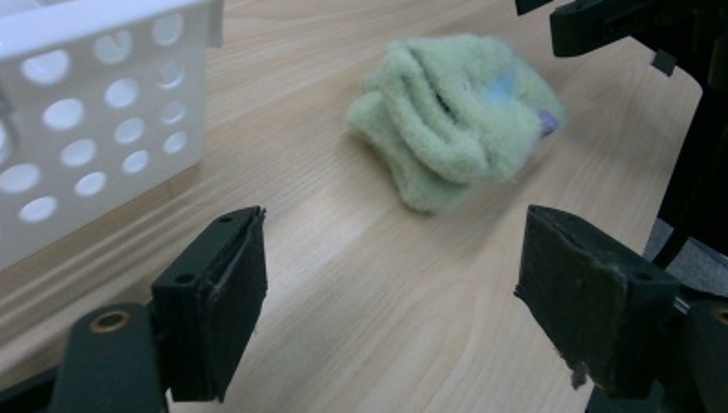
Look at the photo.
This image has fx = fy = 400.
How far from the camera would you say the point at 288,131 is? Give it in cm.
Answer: 19.0 cm
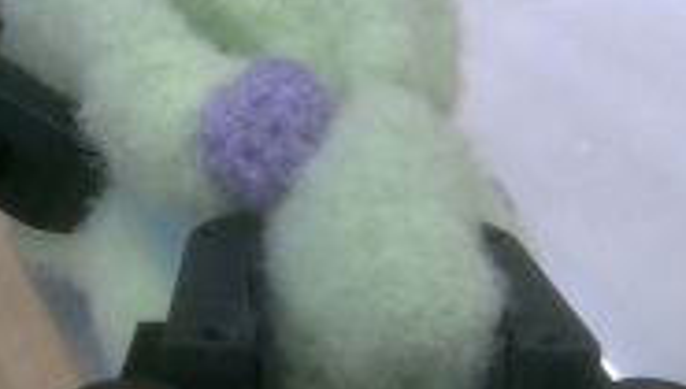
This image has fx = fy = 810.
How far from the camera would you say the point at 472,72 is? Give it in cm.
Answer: 29.2 cm
